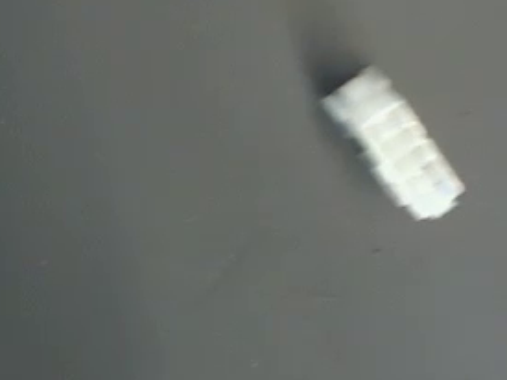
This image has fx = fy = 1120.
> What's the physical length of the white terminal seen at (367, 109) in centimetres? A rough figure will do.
3 centimeters
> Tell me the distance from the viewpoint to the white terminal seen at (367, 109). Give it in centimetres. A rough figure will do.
22 centimeters
